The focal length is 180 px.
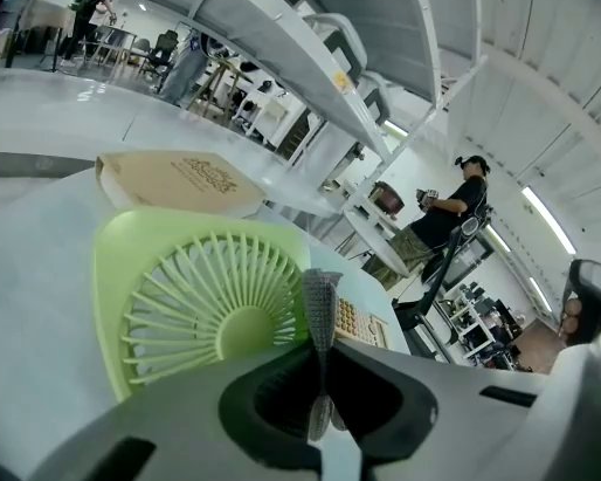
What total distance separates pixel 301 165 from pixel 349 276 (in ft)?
3.647

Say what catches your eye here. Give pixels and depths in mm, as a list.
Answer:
- green fan (198, 306): 74 mm

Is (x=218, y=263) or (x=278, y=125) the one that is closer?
(x=218, y=263)

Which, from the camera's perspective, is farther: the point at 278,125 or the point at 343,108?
the point at 278,125

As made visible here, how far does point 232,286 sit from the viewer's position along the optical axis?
89 mm

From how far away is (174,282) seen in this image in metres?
0.069

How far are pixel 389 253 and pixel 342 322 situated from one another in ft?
2.485

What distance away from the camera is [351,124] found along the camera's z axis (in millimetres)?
699

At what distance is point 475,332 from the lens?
2.501m

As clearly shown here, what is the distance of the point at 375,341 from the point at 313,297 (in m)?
0.227

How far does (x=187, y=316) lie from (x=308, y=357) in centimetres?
6.3

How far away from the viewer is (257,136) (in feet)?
10.596

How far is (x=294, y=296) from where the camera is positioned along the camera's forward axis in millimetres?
125

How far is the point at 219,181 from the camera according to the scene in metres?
0.256

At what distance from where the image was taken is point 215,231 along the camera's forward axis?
8.9cm

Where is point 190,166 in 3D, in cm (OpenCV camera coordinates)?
(-16.6, -11.1, 23.6)

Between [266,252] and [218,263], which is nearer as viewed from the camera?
[218,263]

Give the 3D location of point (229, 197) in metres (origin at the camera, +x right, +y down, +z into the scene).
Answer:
(-0.101, -0.062, 0.244)
